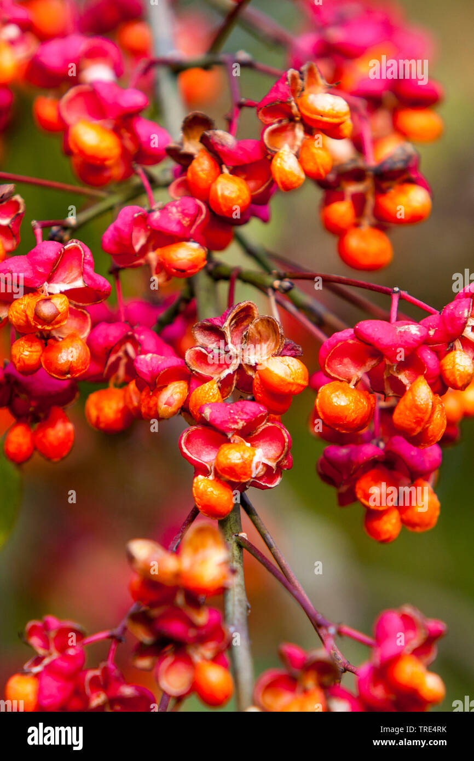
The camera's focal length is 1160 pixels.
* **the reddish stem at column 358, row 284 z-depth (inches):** 6.0
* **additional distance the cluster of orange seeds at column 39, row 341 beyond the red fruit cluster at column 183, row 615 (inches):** 0.8
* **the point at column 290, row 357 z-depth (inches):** 5.9
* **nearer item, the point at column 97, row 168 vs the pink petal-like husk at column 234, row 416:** pink petal-like husk at column 234, row 416
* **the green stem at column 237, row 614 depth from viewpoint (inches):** 5.6
